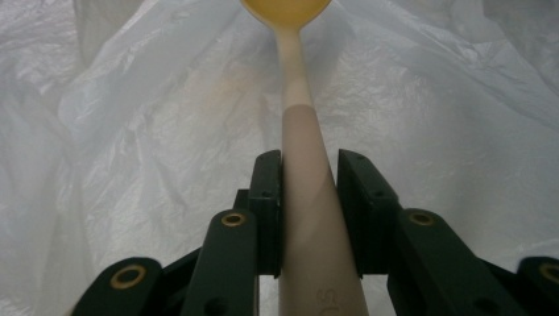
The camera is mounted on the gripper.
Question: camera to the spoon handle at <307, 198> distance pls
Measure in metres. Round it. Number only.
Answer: 0.09

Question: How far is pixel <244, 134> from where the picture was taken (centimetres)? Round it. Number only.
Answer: 21

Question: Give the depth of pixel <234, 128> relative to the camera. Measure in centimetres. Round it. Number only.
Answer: 21

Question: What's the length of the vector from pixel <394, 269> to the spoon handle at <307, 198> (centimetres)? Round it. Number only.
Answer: 3

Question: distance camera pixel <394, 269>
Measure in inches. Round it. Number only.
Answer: 3

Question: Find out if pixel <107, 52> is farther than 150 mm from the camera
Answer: yes

